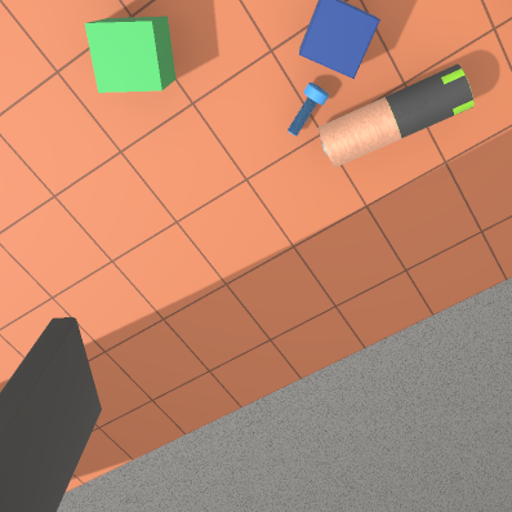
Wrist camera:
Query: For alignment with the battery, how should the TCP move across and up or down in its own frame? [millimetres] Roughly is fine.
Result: 32 to the right / 5 up
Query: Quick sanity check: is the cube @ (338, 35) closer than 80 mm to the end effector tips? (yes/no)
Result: no
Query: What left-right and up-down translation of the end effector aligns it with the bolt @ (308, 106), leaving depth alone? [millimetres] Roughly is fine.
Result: 8 to the left / 6 up
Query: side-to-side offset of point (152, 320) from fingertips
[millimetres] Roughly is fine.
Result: 100 to the left
